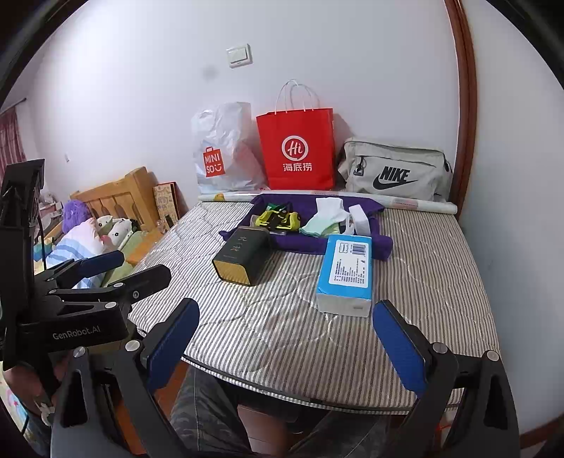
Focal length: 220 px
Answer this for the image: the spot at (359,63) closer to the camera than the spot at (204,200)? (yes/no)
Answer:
yes
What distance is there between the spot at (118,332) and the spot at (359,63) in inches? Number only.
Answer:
32.4
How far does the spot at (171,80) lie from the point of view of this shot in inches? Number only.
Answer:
25.6
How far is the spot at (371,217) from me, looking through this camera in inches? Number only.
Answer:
19.7
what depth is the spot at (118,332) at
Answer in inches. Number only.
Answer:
3.3
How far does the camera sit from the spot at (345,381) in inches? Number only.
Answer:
10.3
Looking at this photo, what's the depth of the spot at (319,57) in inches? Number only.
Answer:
20.6
